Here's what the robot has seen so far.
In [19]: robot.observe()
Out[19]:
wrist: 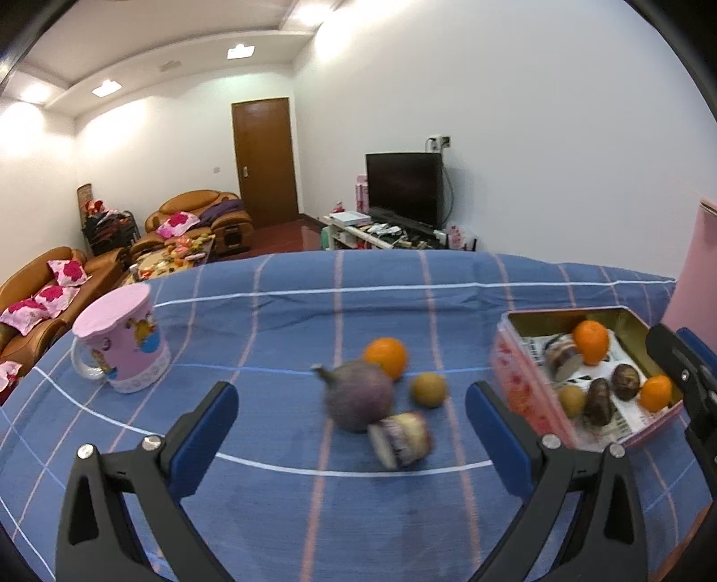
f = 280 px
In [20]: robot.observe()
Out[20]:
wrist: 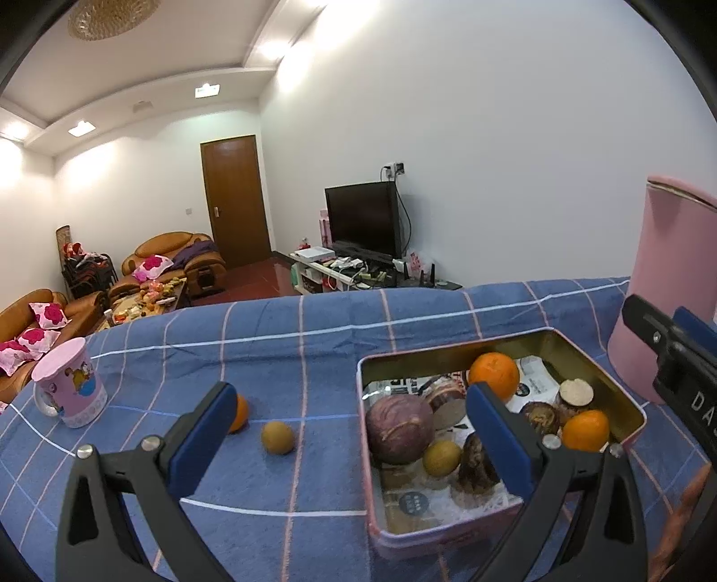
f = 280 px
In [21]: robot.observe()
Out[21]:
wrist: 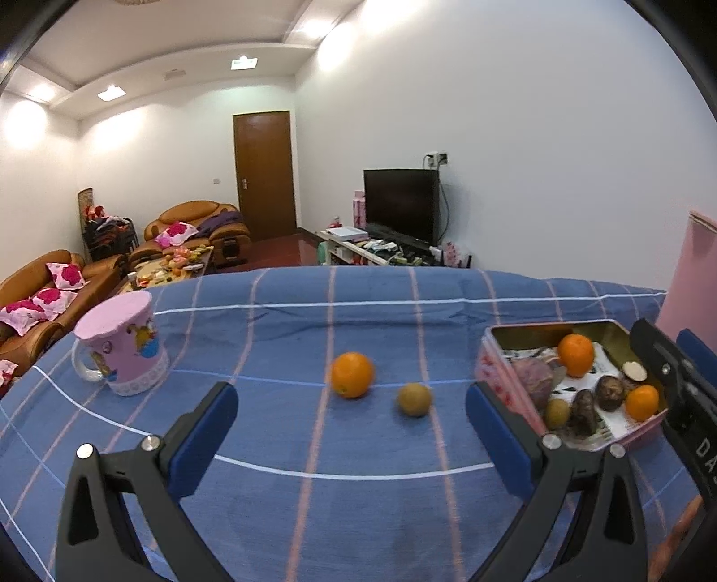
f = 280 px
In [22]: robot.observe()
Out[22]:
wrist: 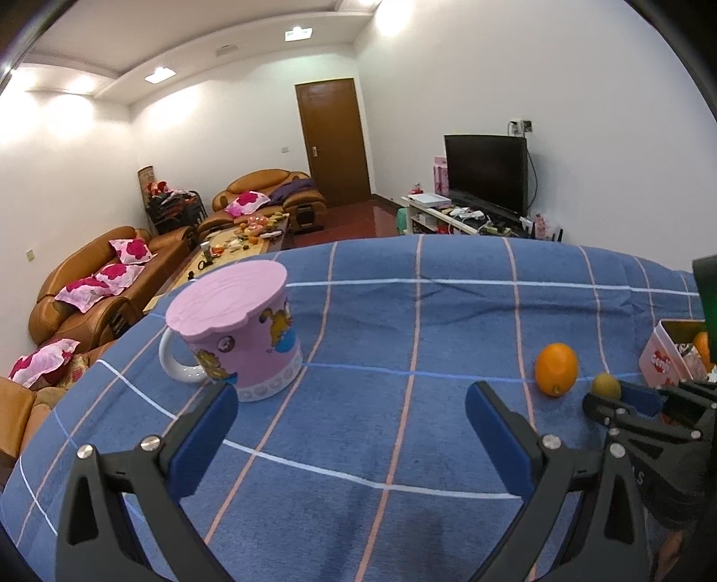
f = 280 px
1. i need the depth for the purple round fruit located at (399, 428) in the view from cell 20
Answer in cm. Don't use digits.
Fifteen centimetres.
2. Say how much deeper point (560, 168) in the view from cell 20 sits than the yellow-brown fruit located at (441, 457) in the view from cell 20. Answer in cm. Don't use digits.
Fifty-five centimetres.
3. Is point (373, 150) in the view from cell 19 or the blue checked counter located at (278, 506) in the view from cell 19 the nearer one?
The blue checked counter located at (278, 506) in the view from cell 19.
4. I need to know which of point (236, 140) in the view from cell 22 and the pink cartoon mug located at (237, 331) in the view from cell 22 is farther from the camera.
Point (236, 140) in the view from cell 22.
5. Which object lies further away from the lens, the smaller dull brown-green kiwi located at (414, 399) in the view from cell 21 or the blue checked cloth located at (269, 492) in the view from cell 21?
The smaller dull brown-green kiwi.
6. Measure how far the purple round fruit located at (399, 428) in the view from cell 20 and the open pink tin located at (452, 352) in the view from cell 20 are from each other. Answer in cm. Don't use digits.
Ten centimetres.
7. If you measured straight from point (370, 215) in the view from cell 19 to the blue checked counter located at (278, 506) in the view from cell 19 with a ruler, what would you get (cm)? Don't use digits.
Two hundred eleven centimetres.
